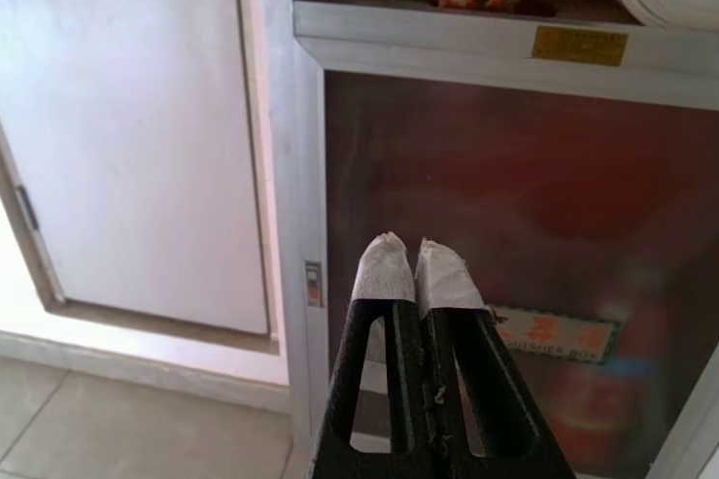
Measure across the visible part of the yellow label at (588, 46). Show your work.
True span ≈ 9.2 cm
Endpoints: (534, 40), (624, 50)
Span in pixels = √((624 − 534)² + (50 − 40)²) = 91 px
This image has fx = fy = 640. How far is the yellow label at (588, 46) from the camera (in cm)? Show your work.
Distance from the camera = focal length × true span ÷ span in pixels = 640 × 9.2 ÷ 91 = 64.7 cm
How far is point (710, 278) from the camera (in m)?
0.796
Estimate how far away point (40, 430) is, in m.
1.404
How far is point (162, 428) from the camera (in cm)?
141.3
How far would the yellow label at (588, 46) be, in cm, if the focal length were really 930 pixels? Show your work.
Distance from the camera = focal length × true span ÷ span in pixels = 930 × 9.2 ÷ 91 = 94.0 cm
